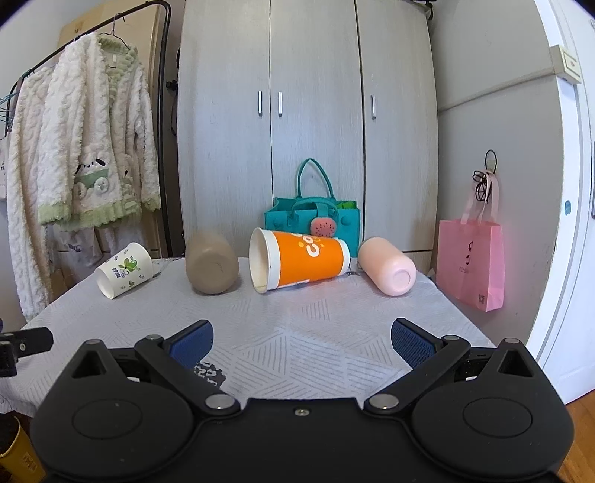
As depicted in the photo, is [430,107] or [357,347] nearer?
[357,347]

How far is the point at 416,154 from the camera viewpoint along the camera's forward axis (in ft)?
3.389

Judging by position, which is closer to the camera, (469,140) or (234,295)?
(234,295)

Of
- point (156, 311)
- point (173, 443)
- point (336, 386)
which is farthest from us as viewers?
point (156, 311)

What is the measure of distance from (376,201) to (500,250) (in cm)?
53.9

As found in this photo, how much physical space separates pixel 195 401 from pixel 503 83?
103.0 centimetres

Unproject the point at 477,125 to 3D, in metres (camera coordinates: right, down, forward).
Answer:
(0.650, -0.489, 0.772)

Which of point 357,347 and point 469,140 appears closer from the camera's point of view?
point 357,347

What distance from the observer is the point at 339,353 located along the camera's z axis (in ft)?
0.835

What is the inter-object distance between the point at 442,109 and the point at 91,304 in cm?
136.6

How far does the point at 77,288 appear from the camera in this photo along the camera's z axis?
0.367m

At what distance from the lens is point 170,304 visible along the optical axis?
1.126ft

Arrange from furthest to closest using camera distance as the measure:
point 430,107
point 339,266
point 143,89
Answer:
point 430,107, point 143,89, point 339,266

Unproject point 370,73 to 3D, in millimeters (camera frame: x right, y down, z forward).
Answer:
(285, -745, 903)

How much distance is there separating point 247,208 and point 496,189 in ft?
2.905

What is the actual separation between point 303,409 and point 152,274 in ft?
1.380

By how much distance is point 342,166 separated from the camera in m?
1.011

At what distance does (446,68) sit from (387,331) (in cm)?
120.5

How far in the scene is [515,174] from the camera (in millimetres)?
612

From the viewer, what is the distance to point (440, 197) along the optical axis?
1.106 m

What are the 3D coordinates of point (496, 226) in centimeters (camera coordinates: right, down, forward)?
(56.9, -9.4, 65.2)

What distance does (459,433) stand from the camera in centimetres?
4.1

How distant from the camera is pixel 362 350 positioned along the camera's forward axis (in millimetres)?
257
